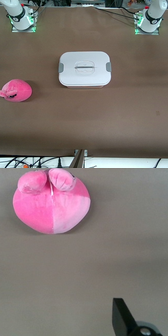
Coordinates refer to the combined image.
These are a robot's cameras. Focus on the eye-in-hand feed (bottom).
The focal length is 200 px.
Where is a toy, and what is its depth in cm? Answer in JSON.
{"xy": [52, 206], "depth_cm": 42.0}
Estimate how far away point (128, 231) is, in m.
0.578
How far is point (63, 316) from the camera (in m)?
0.631
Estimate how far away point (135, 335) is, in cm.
10.2
